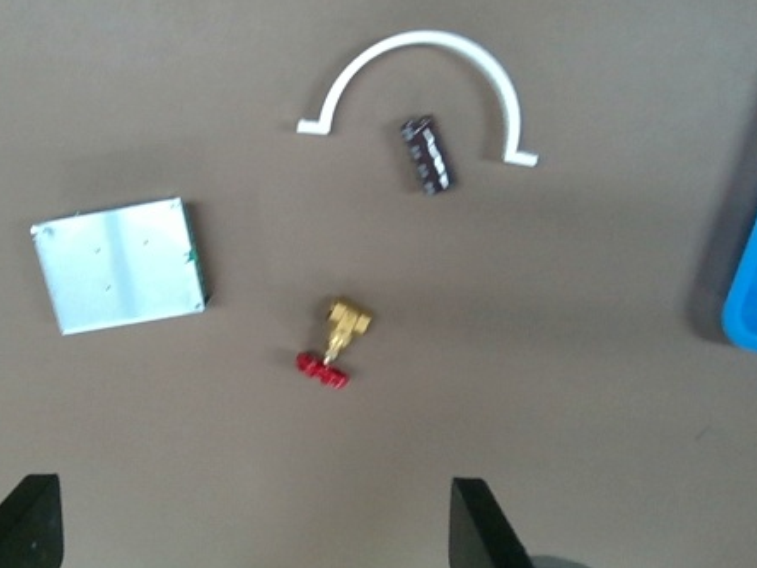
Prompt: What horizontal-and-vertical displacement aligns the gripper with the white curved bracket? No need to be exact.
Response: right by 6 in, up by 8 in

Prompt: how far do the fingers have to go forward to get to the white curved bracket
No need to be exact.
Response: 15 in

